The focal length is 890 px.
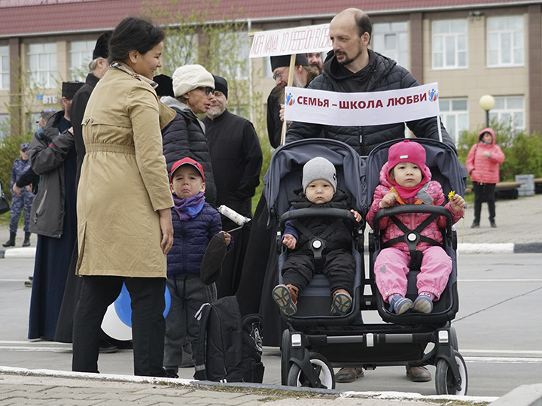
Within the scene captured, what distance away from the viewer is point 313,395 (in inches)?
169

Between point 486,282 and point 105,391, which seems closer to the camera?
point 105,391

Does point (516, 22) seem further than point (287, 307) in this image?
Yes

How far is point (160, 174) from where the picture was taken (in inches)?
188

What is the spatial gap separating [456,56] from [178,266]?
134 ft

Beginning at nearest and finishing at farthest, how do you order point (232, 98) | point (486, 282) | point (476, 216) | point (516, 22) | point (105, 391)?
point (105, 391) → point (486, 282) → point (476, 216) → point (232, 98) → point (516, 22)

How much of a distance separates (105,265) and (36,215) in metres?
2.67

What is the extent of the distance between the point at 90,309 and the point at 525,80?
4133cm

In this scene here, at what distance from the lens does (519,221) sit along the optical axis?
64.8 feet

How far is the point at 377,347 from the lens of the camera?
4.70 meters

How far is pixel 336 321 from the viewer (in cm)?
468

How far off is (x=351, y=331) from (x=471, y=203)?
2165cm

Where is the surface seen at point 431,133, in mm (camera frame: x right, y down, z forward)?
(996, -432, 5542)

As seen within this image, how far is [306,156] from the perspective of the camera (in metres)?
5.28

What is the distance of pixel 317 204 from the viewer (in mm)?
5040

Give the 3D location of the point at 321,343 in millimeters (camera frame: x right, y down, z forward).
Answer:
(264, 741, 4716)

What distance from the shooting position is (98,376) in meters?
4.77

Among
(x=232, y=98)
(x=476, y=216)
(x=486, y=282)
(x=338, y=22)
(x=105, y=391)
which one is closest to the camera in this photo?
(x=105, y=391)

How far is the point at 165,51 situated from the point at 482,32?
2151cm

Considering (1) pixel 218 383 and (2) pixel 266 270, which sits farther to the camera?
(2) pixel 266 270

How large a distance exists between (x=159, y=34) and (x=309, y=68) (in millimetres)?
2285

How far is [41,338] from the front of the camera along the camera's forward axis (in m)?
7.43

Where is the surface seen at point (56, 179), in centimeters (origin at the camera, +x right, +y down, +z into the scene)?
(-174, -19, 724)
